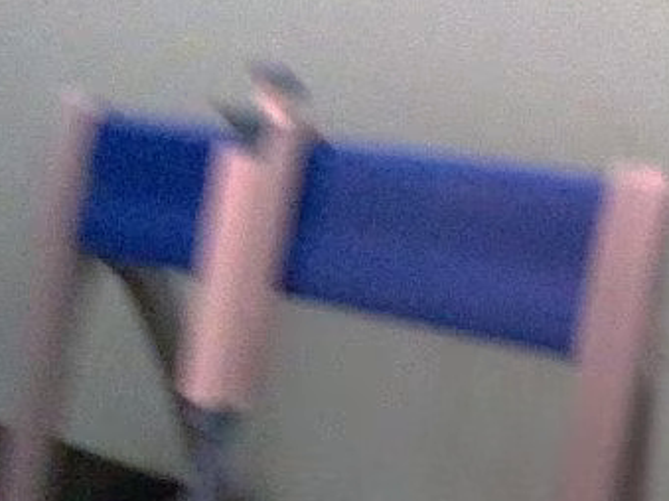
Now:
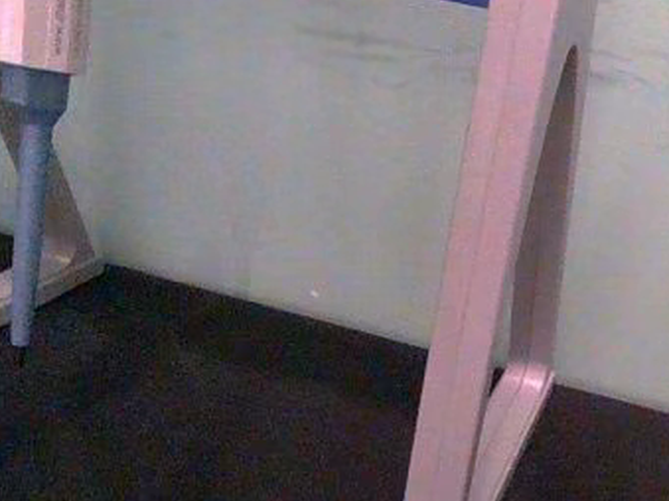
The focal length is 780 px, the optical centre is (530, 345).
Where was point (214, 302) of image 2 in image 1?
out of view
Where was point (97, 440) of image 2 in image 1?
out of view
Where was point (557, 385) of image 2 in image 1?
out of view
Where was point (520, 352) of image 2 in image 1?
out of view
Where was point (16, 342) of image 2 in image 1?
out of view
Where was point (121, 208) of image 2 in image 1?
[258, 460]
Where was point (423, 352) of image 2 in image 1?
out of view
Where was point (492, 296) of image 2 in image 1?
out of view
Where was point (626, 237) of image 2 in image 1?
out of view
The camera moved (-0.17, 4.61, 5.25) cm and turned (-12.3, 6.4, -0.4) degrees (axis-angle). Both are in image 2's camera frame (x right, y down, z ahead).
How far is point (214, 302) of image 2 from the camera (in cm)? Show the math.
Match in image 1: out of view, so can't triangulate
Depth ≈ 44.9 cm
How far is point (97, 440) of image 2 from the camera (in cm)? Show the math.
Match in image 1: out of view, so can't triangulate
Depth ≈ 34.2 cm
